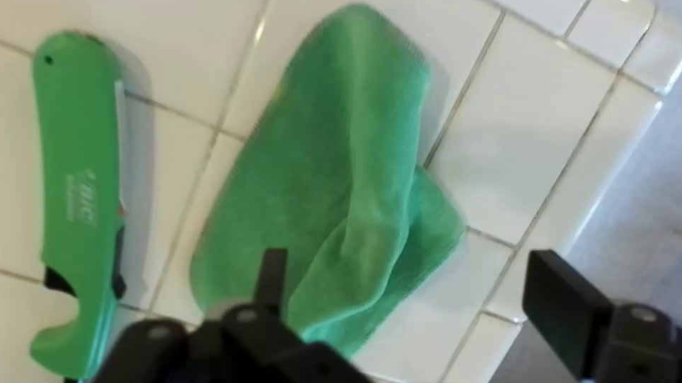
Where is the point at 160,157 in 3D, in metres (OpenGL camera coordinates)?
(-0.091, 0.017, -0.260)

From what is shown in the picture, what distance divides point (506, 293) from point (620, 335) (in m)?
0.231

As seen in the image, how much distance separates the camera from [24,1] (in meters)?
0.227

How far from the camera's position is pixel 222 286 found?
28.2 centimetres

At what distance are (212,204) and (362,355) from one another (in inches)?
5.38

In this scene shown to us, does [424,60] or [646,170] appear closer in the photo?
[424,60]

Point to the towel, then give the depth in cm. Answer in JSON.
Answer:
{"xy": [312, 192], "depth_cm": 27.5}

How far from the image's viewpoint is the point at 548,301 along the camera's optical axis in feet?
0.496

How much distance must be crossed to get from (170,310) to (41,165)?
103mm

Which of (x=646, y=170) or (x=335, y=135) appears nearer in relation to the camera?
(x=335, y=135)

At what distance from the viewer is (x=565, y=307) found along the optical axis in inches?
5.57

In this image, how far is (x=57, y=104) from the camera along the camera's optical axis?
22.7 cm

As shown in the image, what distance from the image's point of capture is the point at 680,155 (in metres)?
1.497

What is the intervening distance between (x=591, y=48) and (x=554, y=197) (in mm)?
84

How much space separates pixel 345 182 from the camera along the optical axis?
274mm

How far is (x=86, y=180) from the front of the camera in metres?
0.239

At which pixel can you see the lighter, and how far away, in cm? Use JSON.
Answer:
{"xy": [77, 186], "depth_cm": 23.9}

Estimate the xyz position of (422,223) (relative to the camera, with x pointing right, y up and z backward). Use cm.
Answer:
(4.5, -1.8, -29.2)

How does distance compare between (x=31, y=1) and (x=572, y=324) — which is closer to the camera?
(x=572, y=324)
